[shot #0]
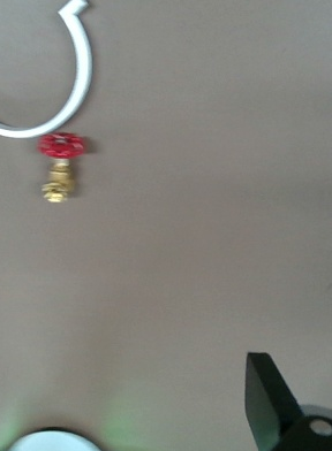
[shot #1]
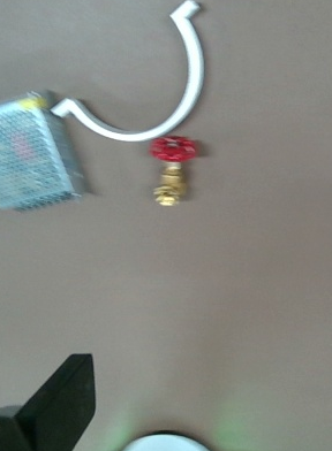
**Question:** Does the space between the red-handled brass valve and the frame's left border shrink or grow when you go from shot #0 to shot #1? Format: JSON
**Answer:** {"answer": "grow"}

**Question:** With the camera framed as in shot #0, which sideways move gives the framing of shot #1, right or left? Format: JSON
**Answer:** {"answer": "left"}

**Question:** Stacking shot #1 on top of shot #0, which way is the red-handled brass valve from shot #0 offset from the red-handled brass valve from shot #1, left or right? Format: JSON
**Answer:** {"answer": "left"}

